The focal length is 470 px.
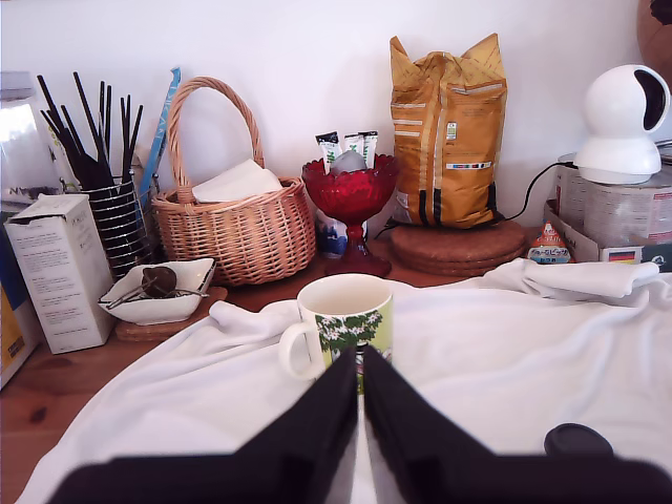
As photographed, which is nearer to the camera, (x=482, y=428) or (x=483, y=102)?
(x=482, y=428)

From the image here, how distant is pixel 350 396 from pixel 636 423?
31.8cm

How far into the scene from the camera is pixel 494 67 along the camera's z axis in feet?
1.946

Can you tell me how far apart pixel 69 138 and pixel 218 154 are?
0.746ft

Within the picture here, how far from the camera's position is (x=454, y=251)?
61.1 cm

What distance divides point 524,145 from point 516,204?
3.59 inches

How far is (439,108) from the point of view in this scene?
1.994ft

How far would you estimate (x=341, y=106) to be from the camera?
70.3 centimetres

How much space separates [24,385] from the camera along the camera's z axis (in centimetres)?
45.7

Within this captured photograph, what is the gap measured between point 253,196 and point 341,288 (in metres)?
0.200

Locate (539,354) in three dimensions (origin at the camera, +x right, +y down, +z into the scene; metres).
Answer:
(0.176, 0.092, 0.422)

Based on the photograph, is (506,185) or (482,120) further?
(506,185)

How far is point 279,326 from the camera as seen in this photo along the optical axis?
48.5 centimetres

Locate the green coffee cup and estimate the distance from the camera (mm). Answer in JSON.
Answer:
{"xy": [338, 323], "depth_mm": 371}

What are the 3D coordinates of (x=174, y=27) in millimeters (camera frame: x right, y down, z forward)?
(-232, -314, 672)

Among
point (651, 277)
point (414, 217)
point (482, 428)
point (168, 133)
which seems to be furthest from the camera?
point (414, 217)

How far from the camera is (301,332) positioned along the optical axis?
0.389m

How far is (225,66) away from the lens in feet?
2.257
